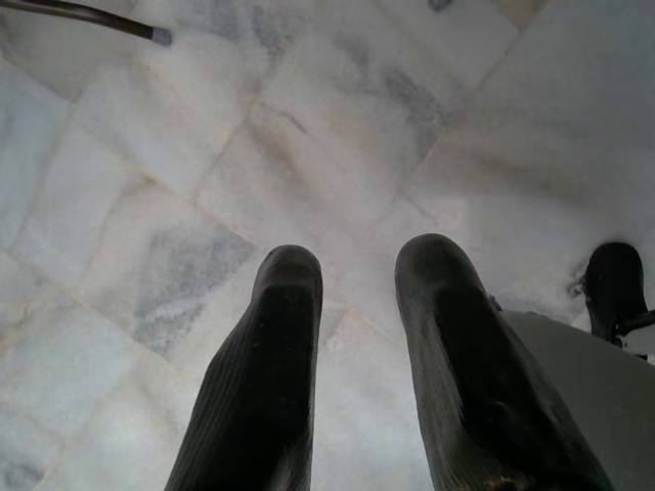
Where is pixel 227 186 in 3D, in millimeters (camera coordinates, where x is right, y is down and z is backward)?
(-167, -97, -680)

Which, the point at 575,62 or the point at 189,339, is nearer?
the point at 575,62

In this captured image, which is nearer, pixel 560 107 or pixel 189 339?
pixel 560 107

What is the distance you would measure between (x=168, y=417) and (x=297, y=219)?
40.7 centimetres

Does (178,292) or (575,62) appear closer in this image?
(575,62)

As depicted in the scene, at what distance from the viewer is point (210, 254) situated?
2.255ft

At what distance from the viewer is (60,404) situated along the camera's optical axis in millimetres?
738

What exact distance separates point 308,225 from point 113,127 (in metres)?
0.383

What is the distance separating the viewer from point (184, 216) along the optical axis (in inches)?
27.26

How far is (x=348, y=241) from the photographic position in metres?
0.652

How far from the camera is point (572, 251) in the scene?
0.602m

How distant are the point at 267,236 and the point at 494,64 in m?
0.433

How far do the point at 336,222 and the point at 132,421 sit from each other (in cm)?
49.6

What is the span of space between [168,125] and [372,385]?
1.777 feet

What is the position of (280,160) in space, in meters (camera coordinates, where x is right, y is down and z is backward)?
(-0.078, -0.137, -0.665)

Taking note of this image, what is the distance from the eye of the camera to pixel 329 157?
2.140 ft

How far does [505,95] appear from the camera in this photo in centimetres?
61.1

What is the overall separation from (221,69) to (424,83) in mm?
327

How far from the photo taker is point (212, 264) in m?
0.688

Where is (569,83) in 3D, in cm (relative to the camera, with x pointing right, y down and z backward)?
(34.7, -23.6, -59.7)

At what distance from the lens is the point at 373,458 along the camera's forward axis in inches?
26.06
